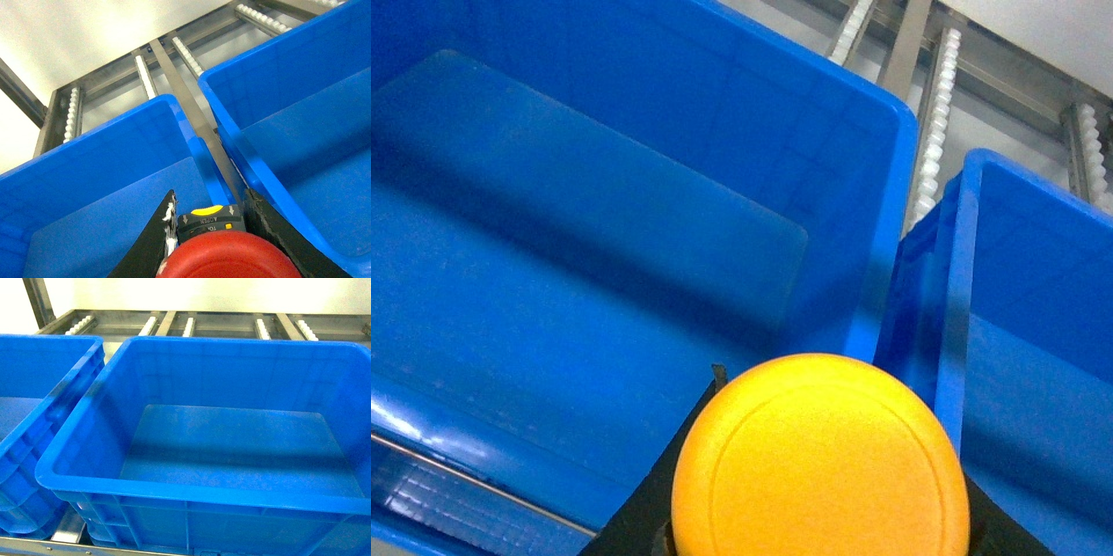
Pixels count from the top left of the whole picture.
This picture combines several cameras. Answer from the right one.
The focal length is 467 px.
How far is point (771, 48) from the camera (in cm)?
33.0
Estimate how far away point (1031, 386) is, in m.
0.460
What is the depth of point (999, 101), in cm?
86.7
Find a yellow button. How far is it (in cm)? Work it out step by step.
Pixel: (821, 458)
Endpoints: (679, 455), (955, 455)
Span in pixels = 955 - 679 = 276 px
True span ≈ 3.8 cm
Depth = focal length · true span / span in pixels = 467 · 3.8 / 276 = 6.4 cm
